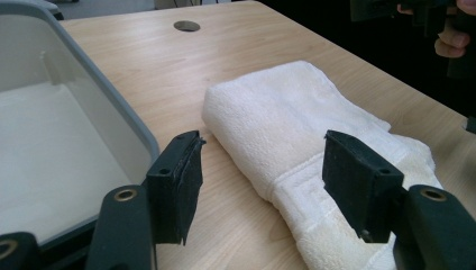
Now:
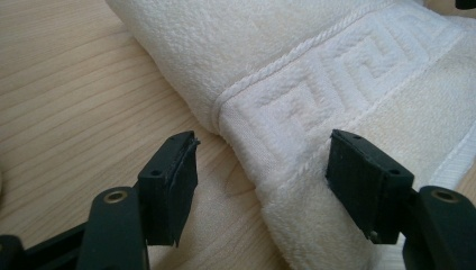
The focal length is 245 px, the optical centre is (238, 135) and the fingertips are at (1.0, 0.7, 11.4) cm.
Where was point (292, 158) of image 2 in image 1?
[311, 216]
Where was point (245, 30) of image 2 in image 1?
[286, 148]
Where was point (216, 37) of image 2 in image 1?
[271, 151]
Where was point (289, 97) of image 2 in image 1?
[308, 183]
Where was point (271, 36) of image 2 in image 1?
[299, 151]
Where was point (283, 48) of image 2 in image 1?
[305, 158]
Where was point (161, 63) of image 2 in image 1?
[236, 160]
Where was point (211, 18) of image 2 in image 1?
[269, 141]
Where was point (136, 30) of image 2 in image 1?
[223, 140]
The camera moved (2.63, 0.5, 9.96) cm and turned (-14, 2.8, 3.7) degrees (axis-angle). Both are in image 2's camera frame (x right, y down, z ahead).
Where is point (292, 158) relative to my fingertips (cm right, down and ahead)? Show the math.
In image 1: (311, 216)
Lens distortion: small
Without the rotation = (311, 216) rotated by (14, -2.8, -3.7) degrees = (298, 149)
Disparity in y = 149 - 158 = -9 px, too small to triangulate
Estimated depth ≈ 9.1 cm
Right of the camera = (x - centre x) · depth / focal length = (292 - 238) · 9.1 / 245 = 2.0 cm
Down from the camera = (y - centre y) · depth / focal length = (158 - 135) · 9.1 / 245 = 0.9 cm
Offset = (right, down, depth) - fingertips = (2.0, 0.9, 9.1) - (1.0, 0.7, 11.4) = (1.0, 0.2, -2.3) cm
Is that point where the fingertips would close? yes
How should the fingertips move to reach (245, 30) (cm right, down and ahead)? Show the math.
In image 1: (286, 148)
Lens distortion: small
Without the rotation = (286, 148) rotated by (14, -2.8, -3.7) degrees = (273, 85)
Disparity in y = 85 - 30 = 55 px
Pixels from centre = 85 - 135 = -50 px
Depth = (focal length · move down - pixels from centre · move ahead) / disparity = (245 · 0.5 - (-50) · 9.96) / 55 = (122.5 - (-498)) / 55 = 620.5 / 55 = 11.3 cm
Right of the camera = (x - centre x) · depth / focal length = (245 - 238) · 11.3 / 245 = 0.3 cm
Down from the camera = (y - centre y) · depth / focal length = (30 - 135) · 11.3 / 245 = -4.8 cm
Offset = (right, down, depth) - fingertips = (0.3, -4.8, 11.3) - (1.0, 0.7, 11.4) = (-0.7, -5.5, -0.1) cm
Is that point where the fingertips would close? no
